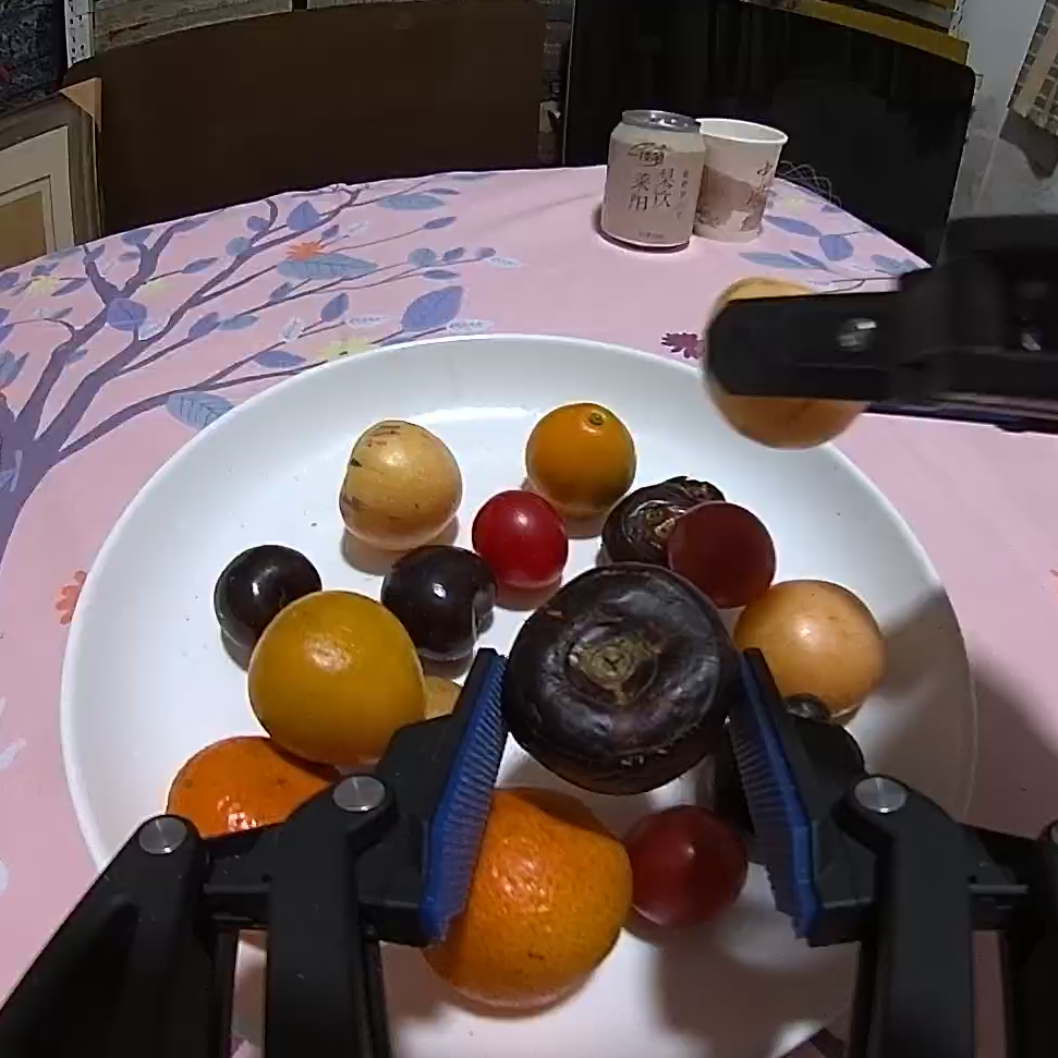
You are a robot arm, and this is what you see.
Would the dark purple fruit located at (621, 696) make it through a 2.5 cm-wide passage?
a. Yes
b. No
b. No
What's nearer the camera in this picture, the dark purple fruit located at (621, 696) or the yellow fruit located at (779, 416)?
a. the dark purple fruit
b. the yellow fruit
a. the dark purple fruit
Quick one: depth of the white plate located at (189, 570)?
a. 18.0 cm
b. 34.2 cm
a. 18.0 cm
